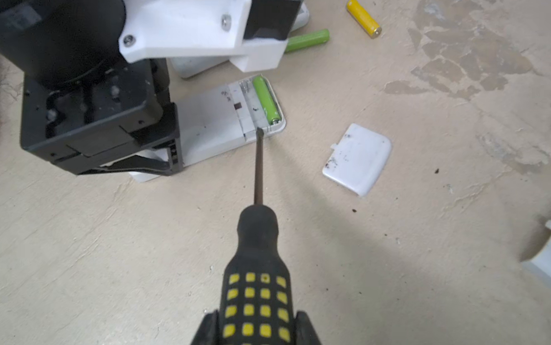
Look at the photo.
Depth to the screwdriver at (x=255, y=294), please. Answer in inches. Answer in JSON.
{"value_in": 3.1}
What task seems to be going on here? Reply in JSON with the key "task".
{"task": "using a screwdriver on the open battery compartment of a white remote-like device, probably to remove or replace a battery"}
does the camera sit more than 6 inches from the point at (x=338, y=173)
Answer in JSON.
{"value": true}
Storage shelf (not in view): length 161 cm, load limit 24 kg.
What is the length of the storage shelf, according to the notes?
The storage shelf is 161 cm long.
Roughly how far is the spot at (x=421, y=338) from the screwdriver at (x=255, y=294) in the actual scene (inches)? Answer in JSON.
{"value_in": 5.8}
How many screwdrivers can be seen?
There is one screwdriver.
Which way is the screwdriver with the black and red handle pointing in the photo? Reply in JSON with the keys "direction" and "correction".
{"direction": "up", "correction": "the handle is black and yellow, not black and red"}
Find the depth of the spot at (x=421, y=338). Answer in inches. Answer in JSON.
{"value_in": 6.9}
